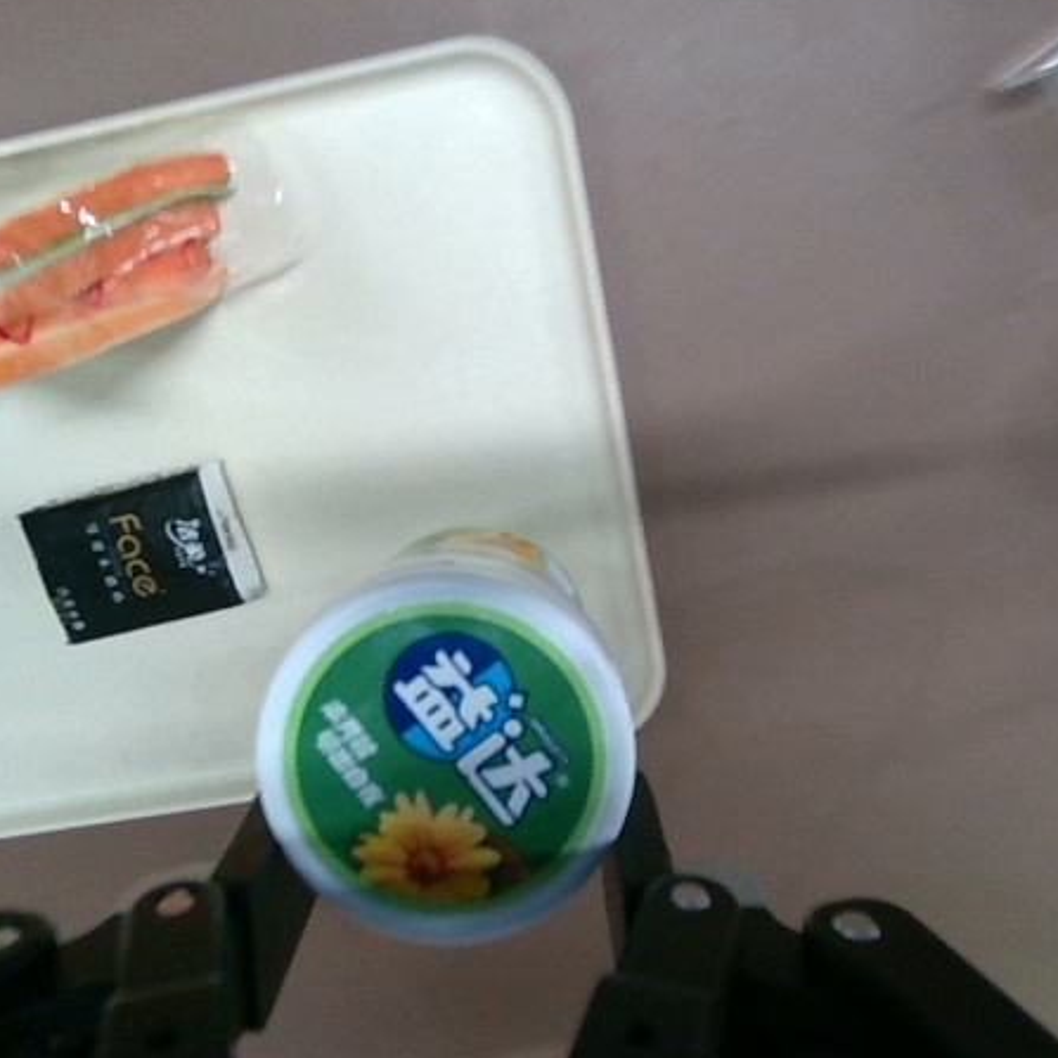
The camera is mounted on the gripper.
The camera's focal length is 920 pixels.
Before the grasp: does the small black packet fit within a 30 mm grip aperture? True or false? False
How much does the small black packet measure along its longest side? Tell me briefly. Approximately 74 mm.
